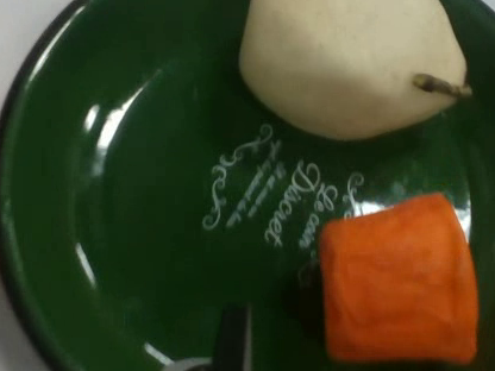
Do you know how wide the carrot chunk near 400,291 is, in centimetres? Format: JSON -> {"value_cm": 5.0}
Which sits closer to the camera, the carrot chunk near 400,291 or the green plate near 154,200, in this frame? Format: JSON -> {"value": "carrot chunk"}
